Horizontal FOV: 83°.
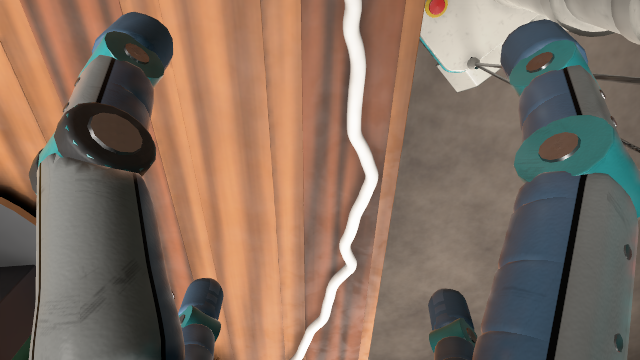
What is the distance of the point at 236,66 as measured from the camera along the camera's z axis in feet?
1.085

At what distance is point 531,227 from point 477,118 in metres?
1.220

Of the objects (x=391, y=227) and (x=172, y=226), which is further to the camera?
(x=391, y=227)

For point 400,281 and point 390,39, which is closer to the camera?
point 390,39

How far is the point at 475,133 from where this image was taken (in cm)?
118.7

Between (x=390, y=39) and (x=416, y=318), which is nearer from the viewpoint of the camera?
(x=390, y=39)

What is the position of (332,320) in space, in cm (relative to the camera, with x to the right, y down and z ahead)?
(1.9, 20.8, 53.4)

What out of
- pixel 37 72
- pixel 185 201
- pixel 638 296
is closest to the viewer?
pixel 37 72

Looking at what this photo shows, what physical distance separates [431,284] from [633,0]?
139.6 centimetres

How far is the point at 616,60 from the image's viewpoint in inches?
41.03

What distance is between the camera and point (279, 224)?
1.435 feet

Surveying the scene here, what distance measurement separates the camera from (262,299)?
0.514m

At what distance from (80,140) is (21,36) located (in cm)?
37.7

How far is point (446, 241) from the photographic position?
1454 millimetres

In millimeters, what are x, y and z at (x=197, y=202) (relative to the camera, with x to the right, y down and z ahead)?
(-144, 26, 423)

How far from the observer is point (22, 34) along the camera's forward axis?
1.065ft

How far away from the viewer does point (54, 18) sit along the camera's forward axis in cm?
31.4

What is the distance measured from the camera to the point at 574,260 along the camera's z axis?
4.6 cm

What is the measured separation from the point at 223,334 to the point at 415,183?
0.918 m

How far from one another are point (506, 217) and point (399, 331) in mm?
807

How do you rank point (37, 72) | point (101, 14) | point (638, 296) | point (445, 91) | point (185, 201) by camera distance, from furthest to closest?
point (638, 296) > point (445, 91) > point (185, 201) > point (37, 72) > point (101, 14)

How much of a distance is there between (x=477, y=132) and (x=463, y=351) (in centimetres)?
118.2

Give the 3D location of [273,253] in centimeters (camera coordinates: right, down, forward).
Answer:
(-6.0, 9.4, 46.2)
